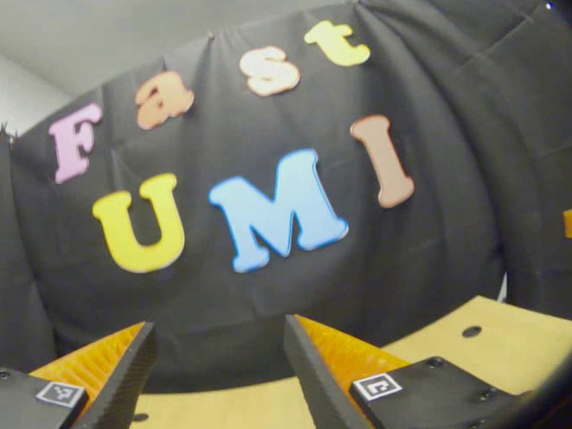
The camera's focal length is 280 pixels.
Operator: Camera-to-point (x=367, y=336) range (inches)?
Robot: 35.1 in
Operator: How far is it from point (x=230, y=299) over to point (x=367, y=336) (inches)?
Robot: 20.5 in
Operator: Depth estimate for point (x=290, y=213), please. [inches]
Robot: 35.9 in
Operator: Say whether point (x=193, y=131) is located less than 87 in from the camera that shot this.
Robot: Yes
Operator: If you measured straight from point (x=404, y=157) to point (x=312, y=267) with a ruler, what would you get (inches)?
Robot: 21.5 in
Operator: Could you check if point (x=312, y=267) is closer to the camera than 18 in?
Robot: No
